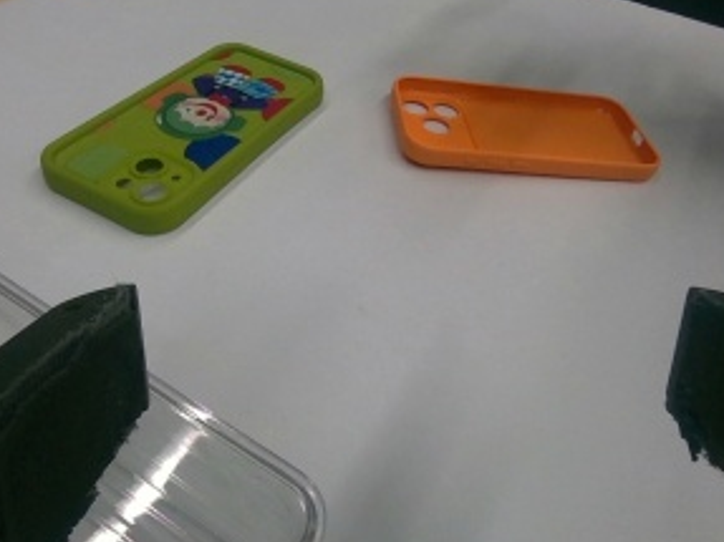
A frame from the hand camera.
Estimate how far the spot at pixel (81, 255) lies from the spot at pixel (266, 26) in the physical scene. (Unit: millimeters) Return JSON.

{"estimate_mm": 233}

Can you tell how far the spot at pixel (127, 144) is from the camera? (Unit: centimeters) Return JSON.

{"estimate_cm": 26.2}

